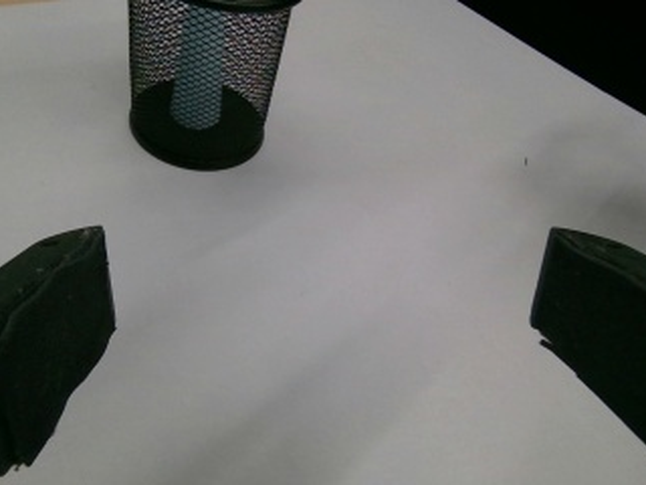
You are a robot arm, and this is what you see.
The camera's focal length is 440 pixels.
Q: Of the surface at (346, 35) and the surface at (57, 112), which one is farther from the camera? Answer in JSON.
A: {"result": "surface at (346, 35)"}
Q: What's the camera's distance to the surface at (366, 43) in inches? Answer in JSON.
A: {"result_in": 16.4}
Q: Compared with the surface at (473, 150), is the surface at (574, 142) closer to the camera? Answer in JSON.
A: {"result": false}
